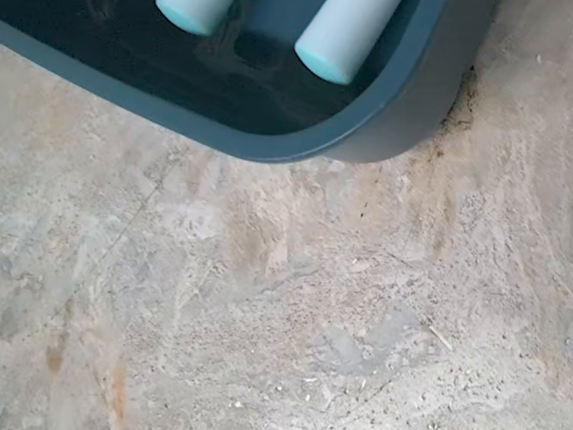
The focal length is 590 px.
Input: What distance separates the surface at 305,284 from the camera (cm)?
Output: 25.4 centimeters
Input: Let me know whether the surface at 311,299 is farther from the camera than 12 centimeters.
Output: yes
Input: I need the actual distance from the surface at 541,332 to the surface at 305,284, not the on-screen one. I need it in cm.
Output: 9.8 centimeters
